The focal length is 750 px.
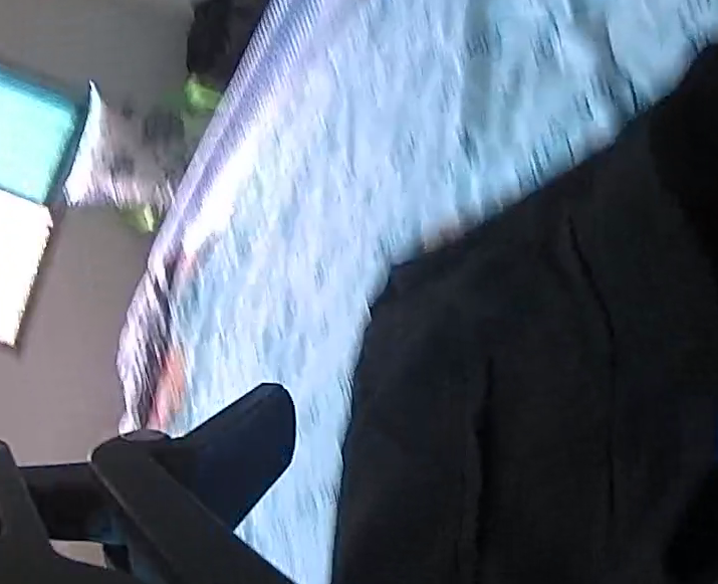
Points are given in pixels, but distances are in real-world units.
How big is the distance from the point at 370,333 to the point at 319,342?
12.8 cm

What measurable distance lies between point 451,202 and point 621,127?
0.146 metres

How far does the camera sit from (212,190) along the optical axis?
1686 millimetres

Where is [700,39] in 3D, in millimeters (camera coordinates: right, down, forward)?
(128, -97, 253)

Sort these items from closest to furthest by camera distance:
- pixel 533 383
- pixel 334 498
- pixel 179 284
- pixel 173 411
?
pixel 533 383 < pixel 334 498 < pixel 173 411 < pixel 179 284

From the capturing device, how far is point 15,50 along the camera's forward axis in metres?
2.905

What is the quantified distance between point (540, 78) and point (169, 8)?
3252 mm

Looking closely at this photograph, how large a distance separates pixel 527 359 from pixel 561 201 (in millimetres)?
69

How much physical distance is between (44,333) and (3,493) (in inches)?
104.24

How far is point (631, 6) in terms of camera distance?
30.6 centimetres

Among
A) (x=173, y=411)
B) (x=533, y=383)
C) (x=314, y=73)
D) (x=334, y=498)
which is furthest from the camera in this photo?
(x=173, y=411)

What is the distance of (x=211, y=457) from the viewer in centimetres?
11.2

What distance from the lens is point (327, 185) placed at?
67.9 cm

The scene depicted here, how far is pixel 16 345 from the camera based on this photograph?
7.992 feet

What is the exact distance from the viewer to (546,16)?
1.237 feet

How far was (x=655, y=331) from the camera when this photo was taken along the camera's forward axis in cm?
23.7

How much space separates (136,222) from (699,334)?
8.998ft

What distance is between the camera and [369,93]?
64.5cm

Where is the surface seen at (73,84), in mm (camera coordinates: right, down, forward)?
(-1254, -843, 2969)

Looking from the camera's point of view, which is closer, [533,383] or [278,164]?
[533,383]

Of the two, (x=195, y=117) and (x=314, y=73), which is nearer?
(x=314, y=73)

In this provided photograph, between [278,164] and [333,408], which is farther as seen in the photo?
[278,164]

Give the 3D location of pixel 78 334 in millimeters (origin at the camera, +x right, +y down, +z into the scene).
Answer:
(-1005, 160, 2539)
